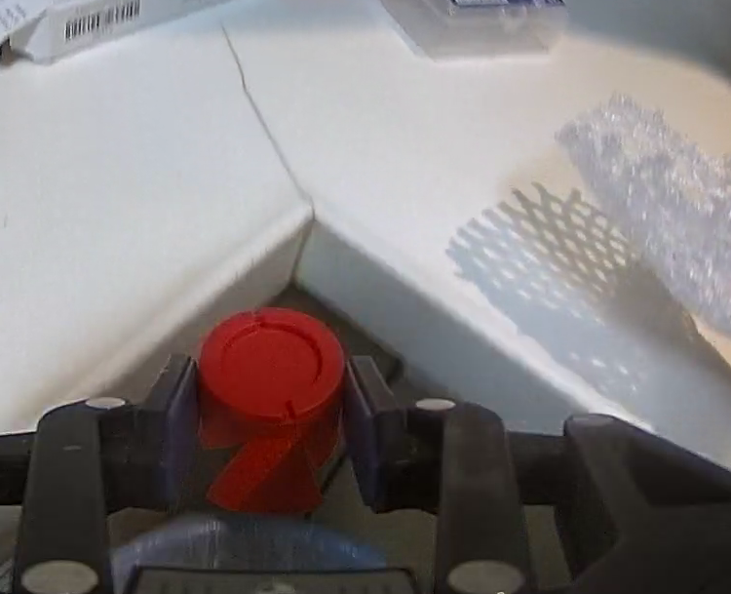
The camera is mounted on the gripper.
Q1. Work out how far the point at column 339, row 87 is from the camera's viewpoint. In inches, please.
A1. Around 11.7 inches

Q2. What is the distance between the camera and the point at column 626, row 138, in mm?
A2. Around 210 millimetres

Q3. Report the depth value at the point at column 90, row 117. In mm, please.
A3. Around 249 millimetres

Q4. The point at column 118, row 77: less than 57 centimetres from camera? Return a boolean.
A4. True

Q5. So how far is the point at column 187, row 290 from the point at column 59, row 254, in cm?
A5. Around 4.2 centimetres

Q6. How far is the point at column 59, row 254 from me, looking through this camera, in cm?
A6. Around 20.9 centimetres

